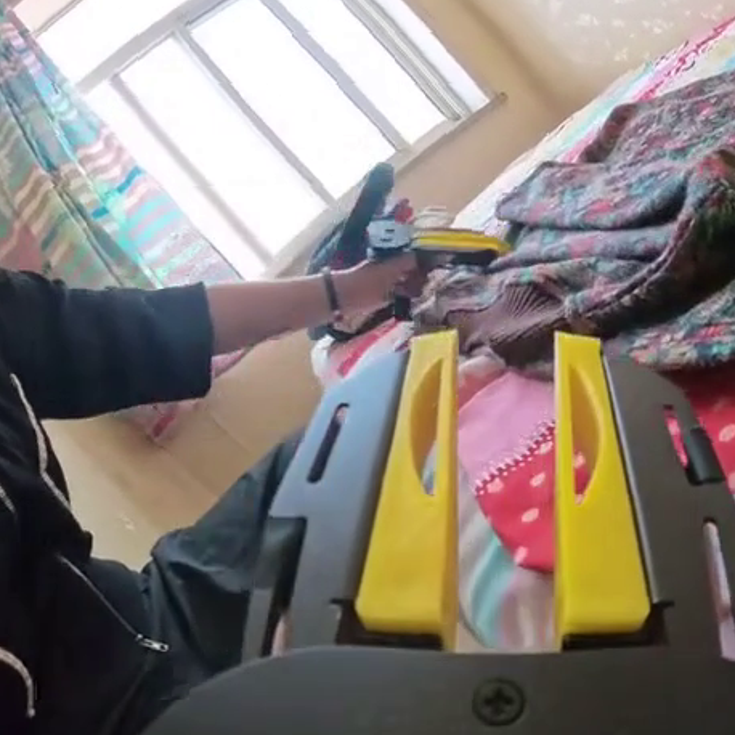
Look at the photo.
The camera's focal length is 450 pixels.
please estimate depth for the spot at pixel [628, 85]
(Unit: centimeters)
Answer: 125.2 centimeters.
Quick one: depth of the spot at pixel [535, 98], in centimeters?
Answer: 199.9 centimeters.
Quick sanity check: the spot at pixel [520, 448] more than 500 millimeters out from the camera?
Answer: No.
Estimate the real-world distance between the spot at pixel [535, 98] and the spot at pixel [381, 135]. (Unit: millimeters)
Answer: 839 millimeters.
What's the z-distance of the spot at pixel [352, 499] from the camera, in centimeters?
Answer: 8.0 centimeters.
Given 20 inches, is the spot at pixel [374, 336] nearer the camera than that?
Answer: No.
